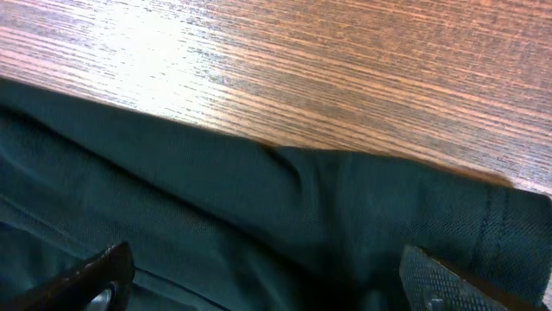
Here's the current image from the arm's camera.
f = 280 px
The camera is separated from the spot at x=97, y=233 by sixteen centimetres.
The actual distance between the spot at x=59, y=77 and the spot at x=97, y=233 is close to nine centimetres.
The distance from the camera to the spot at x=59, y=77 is sixteen centimetres.
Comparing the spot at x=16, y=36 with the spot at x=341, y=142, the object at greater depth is the spot at x=16, y=36.
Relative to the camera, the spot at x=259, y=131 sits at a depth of fourteen centimetres.
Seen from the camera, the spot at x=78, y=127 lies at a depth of sixteen centimetres.
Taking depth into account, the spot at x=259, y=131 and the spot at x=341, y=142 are four centimetres apart.
